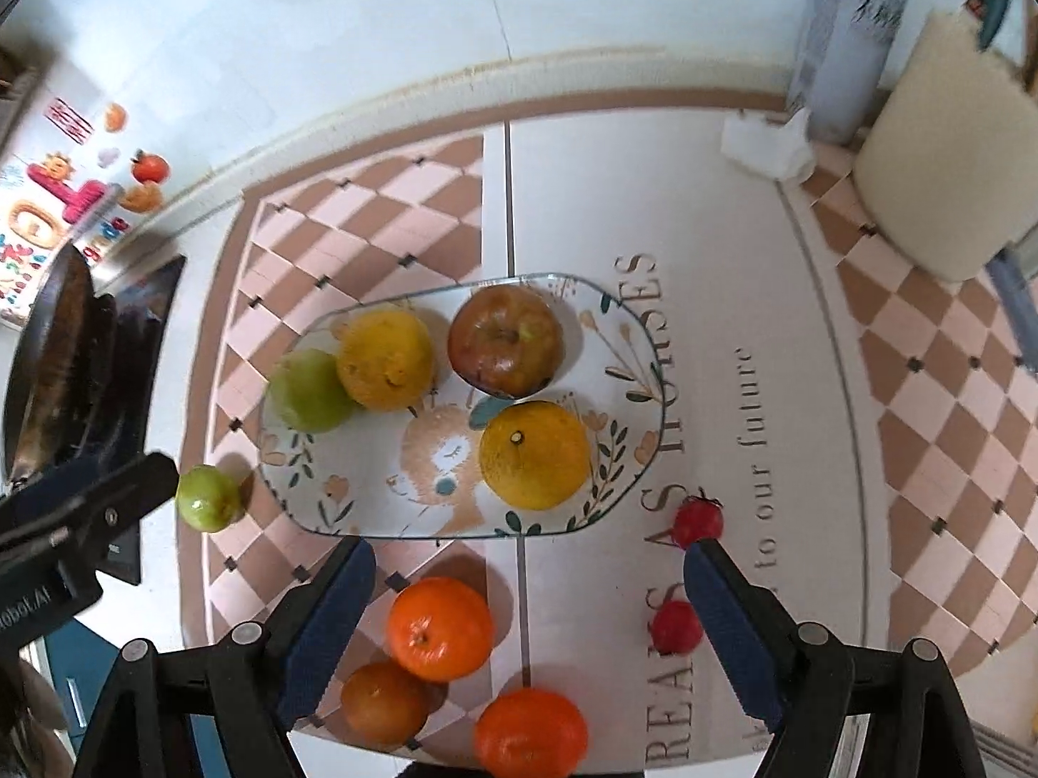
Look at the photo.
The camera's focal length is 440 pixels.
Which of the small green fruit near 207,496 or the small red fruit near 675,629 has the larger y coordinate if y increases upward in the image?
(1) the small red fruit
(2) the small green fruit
2
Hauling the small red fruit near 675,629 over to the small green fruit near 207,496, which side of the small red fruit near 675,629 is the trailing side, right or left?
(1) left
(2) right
2
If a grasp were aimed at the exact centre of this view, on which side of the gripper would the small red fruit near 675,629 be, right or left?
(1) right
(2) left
1
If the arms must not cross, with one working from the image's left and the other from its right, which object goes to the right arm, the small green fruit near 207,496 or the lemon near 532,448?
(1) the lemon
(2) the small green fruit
1
